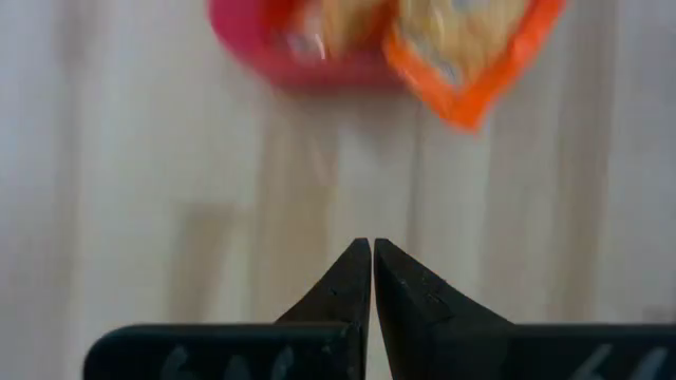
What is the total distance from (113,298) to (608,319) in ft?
0.969

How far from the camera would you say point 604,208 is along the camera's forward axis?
0.212 metres

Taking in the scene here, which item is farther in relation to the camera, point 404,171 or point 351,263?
point 404,171

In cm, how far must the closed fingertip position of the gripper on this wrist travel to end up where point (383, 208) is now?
9.1

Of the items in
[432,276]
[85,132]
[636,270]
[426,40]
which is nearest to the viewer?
[432,276]

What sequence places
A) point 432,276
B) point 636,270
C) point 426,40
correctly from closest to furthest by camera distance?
point 432,276
point 426,40
point 636,270

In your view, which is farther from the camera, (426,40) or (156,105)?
(156,105)

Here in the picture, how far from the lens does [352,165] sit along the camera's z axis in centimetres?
19.7

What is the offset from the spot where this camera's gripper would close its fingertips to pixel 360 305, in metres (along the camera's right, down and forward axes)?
(-0.006, 0.002, -0.045)

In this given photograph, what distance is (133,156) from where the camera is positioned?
0.609 feet

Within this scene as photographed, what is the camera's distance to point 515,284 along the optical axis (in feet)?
0.679

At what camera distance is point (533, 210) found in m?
0.208

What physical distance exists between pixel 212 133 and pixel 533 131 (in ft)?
0.622

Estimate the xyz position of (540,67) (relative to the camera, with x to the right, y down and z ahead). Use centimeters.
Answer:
(12.2, -7.7, 20.7)

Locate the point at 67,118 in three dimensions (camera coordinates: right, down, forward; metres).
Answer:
(-0.148, -0.040, 0.182)

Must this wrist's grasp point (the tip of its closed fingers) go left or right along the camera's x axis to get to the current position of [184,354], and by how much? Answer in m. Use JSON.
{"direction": "left", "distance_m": 0.027}

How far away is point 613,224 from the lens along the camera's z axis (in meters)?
0.213

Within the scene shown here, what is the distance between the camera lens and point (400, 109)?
0.200 m

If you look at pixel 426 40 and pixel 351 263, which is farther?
pixel 426 40

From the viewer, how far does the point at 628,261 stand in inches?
8.43

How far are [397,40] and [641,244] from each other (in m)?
0.214

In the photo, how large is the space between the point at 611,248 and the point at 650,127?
8.1cm

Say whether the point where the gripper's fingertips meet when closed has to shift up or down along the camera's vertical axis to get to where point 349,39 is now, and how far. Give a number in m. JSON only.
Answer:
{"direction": "up", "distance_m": 0.076}

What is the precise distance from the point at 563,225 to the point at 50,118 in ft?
0.986

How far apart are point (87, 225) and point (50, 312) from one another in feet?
0.166

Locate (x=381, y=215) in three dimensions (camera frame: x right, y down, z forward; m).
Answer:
(0.024, 0.013, 0.199)

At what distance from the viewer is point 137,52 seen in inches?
7.30
